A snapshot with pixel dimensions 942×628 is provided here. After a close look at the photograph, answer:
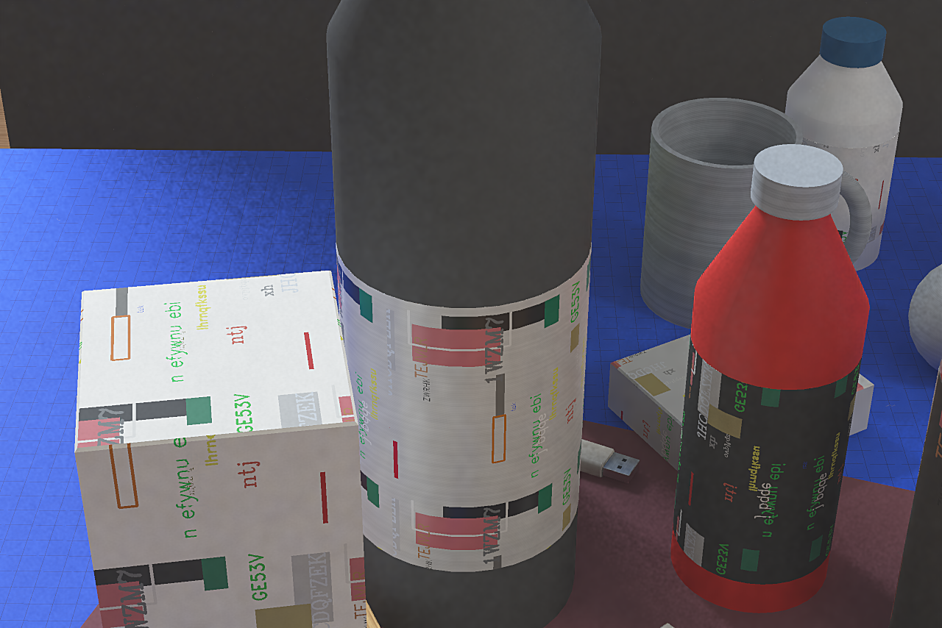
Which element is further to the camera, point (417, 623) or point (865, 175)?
point (865, 175)

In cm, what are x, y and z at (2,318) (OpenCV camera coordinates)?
(-22.6, 0.2, 82.6)

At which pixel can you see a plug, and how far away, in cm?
(606, 462), 72.3 cm

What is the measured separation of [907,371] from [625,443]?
14.7 cm

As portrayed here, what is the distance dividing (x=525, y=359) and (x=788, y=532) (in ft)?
0.45

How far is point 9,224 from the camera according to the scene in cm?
89.9

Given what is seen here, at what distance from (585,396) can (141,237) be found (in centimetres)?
26.2

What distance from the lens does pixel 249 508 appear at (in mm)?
451

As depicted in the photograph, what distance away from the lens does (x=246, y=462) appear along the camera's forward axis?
0.44m

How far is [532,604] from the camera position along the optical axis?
25.15 inches

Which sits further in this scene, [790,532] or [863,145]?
[863,145]

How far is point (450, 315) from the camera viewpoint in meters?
0.56

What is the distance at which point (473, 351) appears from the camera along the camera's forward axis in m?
0.56

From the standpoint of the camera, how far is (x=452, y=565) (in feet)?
2.02

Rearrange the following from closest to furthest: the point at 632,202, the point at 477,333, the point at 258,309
the point at 258,309, the point at 477,333, the point at 632,202

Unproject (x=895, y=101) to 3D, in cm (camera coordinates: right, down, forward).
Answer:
(20.5, -10.3, 82.5)

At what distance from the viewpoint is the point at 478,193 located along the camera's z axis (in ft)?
1.74

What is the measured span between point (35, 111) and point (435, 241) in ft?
2.17
